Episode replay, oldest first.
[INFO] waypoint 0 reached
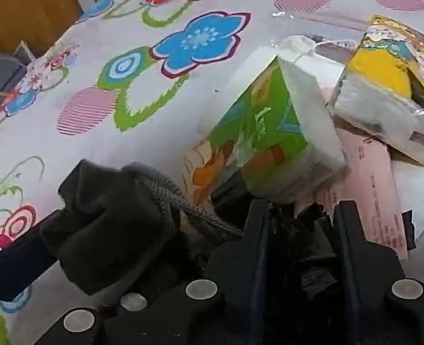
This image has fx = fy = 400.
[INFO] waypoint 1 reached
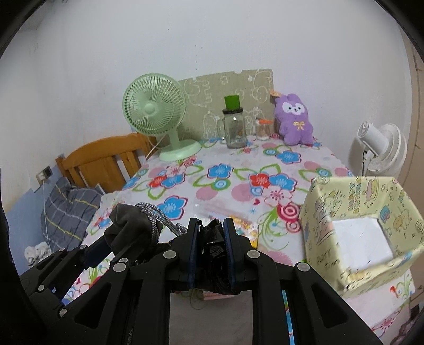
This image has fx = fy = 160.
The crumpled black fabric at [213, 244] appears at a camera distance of 10.7 cm.
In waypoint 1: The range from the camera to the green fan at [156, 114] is 44.6 cm.
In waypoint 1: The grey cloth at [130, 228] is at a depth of 11.8 cm.
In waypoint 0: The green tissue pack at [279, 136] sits 13.2 cm from the camera.
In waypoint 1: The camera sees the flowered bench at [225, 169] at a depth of 45.6 cm.
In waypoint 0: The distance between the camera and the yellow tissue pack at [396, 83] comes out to 12.9 cm.
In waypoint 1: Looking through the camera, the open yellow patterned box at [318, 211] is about 16.5 cm away.
